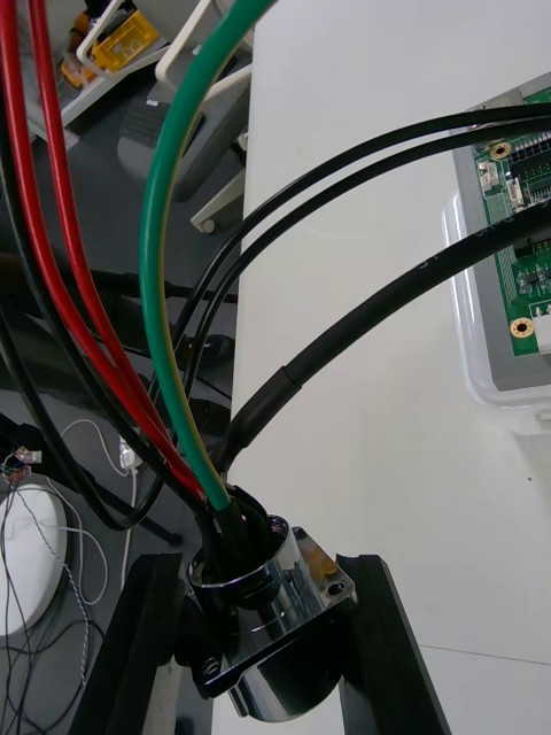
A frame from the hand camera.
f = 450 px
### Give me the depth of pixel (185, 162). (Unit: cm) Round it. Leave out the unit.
116

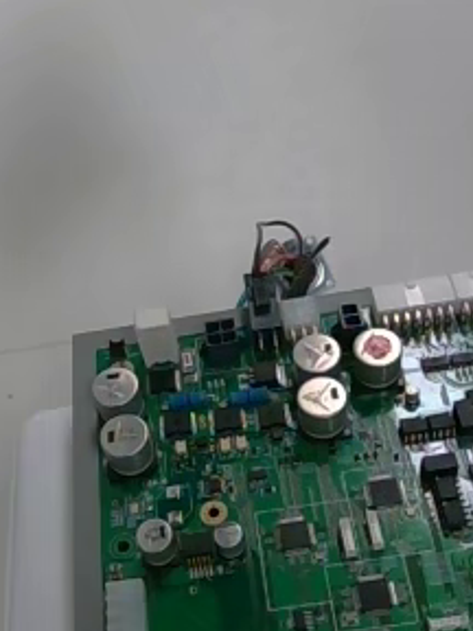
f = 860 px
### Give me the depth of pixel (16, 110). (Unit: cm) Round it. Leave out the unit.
72

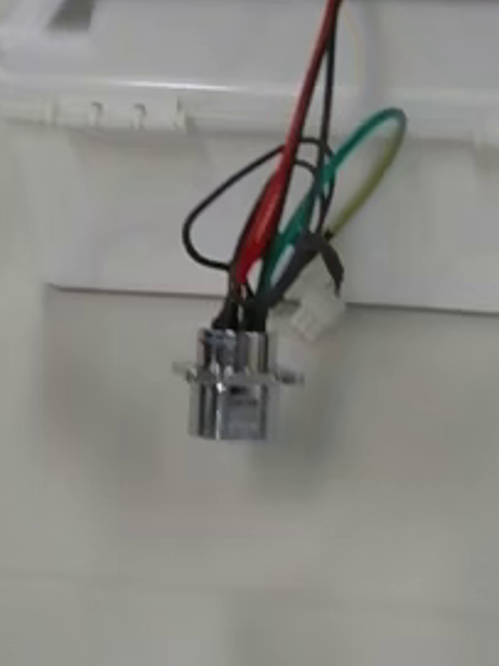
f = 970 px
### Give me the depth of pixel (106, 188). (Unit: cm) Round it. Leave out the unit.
37

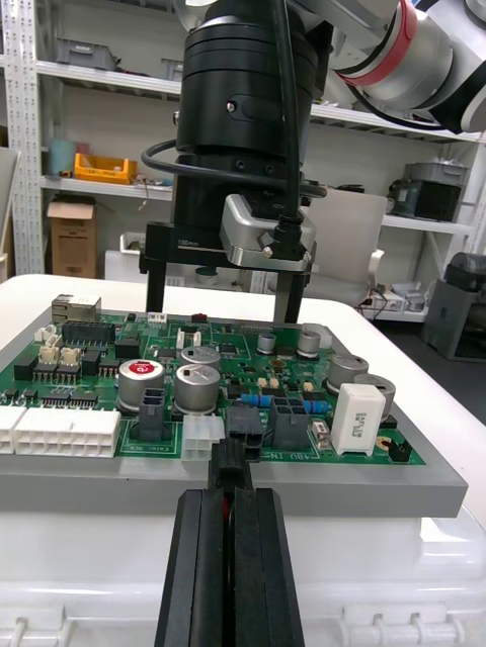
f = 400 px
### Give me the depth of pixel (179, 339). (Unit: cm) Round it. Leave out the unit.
23

